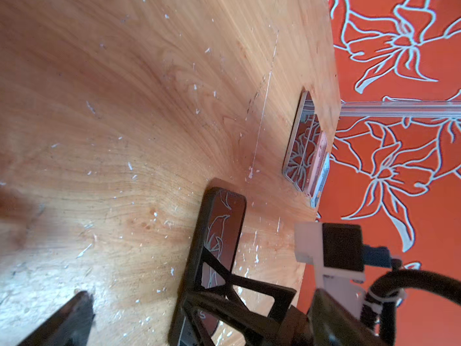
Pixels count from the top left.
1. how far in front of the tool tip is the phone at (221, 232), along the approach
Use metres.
0.119m.
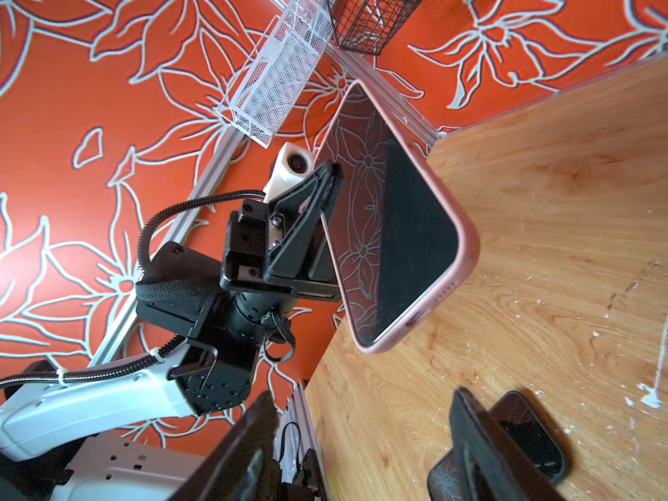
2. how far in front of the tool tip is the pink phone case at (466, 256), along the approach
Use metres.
0.018m.
